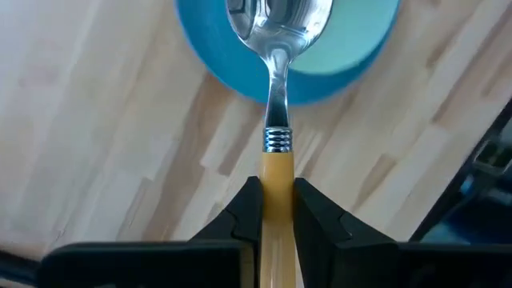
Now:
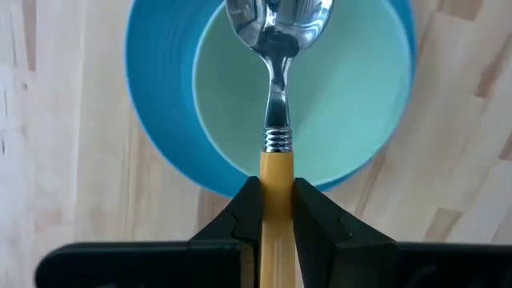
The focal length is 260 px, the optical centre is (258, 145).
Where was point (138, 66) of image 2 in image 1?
out of view
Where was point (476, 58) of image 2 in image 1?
[430, 39]
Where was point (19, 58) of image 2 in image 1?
out of view
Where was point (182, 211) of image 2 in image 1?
[177, 102]
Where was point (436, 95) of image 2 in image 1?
[399, 58]
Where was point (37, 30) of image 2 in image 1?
out of view
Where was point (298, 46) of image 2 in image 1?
moved
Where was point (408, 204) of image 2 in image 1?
[362, 143]
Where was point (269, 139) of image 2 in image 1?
moved
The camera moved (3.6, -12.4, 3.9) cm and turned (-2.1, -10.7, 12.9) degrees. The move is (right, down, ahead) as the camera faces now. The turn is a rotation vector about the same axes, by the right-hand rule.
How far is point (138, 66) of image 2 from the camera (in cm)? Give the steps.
Match in image 1: out of view, so can't triangulate
Depth by eye ≈ 22.5 cm
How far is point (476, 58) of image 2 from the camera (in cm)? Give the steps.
Match in image 1: (430, 39)
Lens distortion: small
Corrected for the turn = (430, 39) rotated by (2.1, 10.7, -12.9) degrees = (478, -38)
Disparity in y = -38 - 58 = -96 px
Pixels from centre = -38 - 145 = -183 px
Depth = (focal length * move down - pixels from centre * move ahead) / disparity = (260 * (-12.4) - (-183) * 3.9) / (-96) = (-3224 - (-713.7)) / (-96) = -2510.3 / (-96) = 26.1 cm
